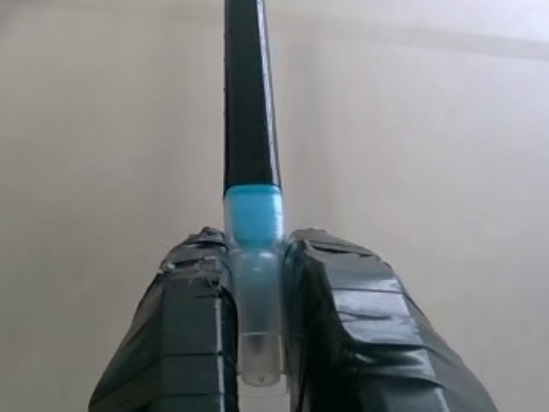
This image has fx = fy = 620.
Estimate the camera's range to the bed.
not in this picture

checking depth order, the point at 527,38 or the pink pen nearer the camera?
pink pen not visible

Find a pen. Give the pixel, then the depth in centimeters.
244,63, 12.7 centimeters

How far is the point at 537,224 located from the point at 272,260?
10.4 centimeters

